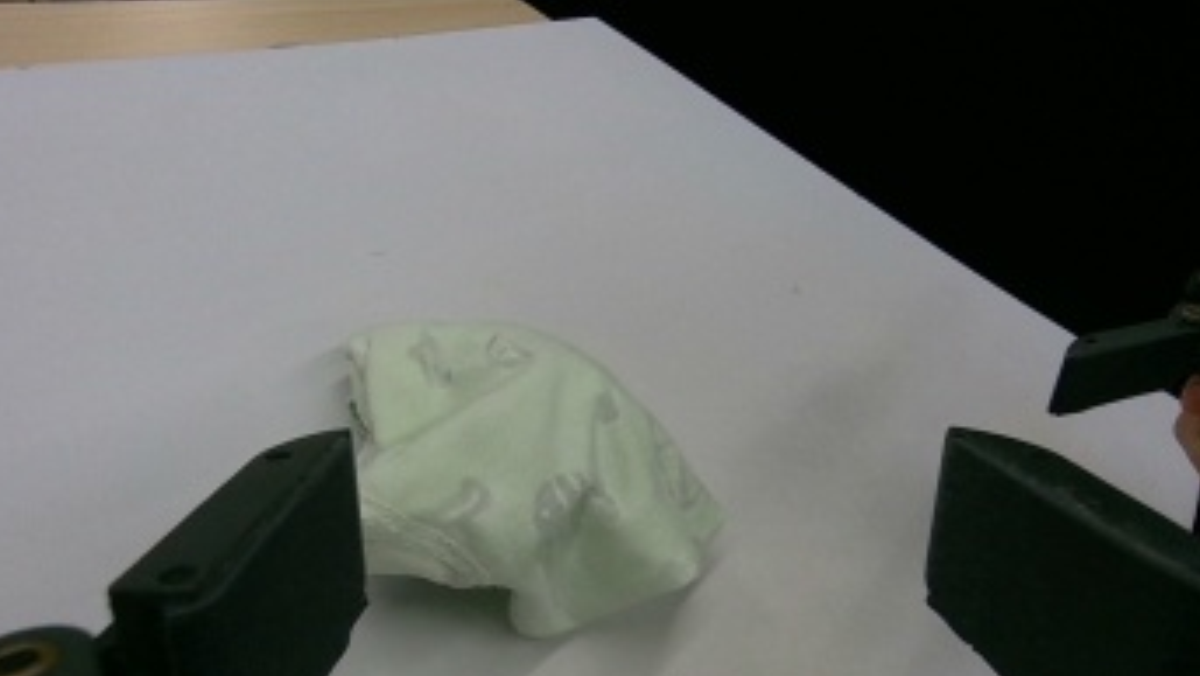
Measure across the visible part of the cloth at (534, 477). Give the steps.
True span ≈ 9.2 cm
Edges: (524, 330), (545, 634)
Span in the image = √((545 - 524)² + (634 - 330)²) = 305 px
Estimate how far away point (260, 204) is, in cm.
32.0
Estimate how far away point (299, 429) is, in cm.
25.0
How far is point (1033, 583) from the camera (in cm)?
8.0
